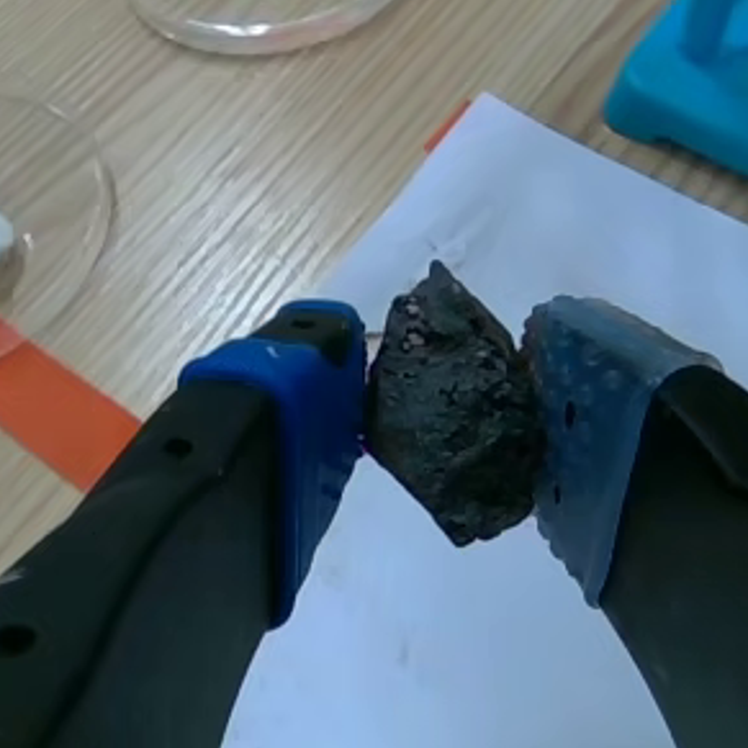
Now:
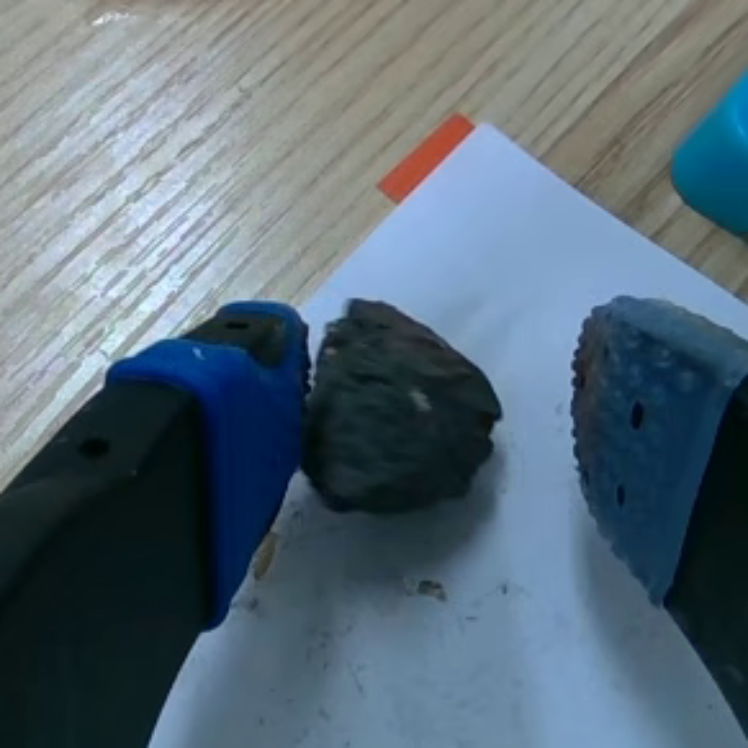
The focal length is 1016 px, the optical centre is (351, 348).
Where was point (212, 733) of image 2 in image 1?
hidden
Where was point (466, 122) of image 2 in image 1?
[474, 104]
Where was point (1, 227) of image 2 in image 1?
[208, 199]
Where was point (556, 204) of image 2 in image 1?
[533, 142]
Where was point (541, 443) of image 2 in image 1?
[535, 272]
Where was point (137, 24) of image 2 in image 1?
[268, 77]
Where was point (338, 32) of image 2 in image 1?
[390, 64]
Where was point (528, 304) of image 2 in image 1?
[521, 199]
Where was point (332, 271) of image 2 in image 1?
[403, 197]
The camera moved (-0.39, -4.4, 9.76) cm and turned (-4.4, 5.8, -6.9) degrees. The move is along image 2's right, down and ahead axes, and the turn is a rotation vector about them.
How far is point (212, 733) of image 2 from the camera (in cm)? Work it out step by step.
Match in image 1: hidden, so can't triangulate
Depth by eye ≈ 11.8 cm
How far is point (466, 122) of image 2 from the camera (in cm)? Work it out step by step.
Match in image 1: (474, 104)
Lens distortion: small
With the camera's turn undone = (474, 104) rotated by (4.4, -5.8, 6.9) degrees = (406, 33)
Parallax in y = 33 − 122 = -89 px
Pixels from centre = 33 − 348 = -315 px
Depth = (focal length × move down − pixels from centre × move ahead) / parallax = (1016 × (-4.4) − (-315) × 9.76) / (-89) = (-4470.4 − (-3074.4)) / (-89) = -1396 / (-89) = 15.7 cm
